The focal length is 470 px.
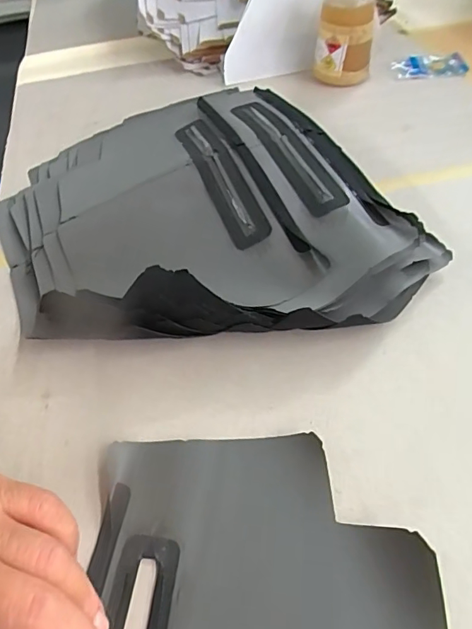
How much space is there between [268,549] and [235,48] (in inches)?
21.15

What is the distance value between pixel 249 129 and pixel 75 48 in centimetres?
43.8

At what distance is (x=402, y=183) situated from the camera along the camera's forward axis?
0.427 meters

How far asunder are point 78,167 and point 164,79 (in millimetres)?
224

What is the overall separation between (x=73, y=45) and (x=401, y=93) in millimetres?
481

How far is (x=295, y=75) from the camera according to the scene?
0.579 meters

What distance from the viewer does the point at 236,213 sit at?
344mm

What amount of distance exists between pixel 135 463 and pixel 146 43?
62.0cm

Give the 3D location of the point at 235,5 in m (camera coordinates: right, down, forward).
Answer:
(-0.001, -0.396, 0.579)

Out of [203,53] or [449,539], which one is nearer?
[449,539]

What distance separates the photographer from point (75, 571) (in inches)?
8.23

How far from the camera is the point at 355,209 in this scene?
32.6 centimetres

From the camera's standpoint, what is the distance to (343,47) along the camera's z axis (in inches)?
20.23

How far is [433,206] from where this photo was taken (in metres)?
0.398

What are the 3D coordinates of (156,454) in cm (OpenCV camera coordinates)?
(-4.6, 8.0, 27.5)

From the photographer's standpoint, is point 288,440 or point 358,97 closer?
point 288,440

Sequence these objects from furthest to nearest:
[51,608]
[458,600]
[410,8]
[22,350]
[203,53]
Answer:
[410,8] → [203,53] → [22,350] → [458,600] → [51,608]

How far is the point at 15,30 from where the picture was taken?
223.6 cm

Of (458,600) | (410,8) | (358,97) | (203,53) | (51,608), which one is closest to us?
(51,608)

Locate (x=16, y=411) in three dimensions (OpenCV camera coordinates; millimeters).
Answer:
(-139, 61, 298)

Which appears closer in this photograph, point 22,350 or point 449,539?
point 449,539

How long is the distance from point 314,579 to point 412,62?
576 mm

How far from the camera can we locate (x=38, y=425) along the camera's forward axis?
11.49 inches
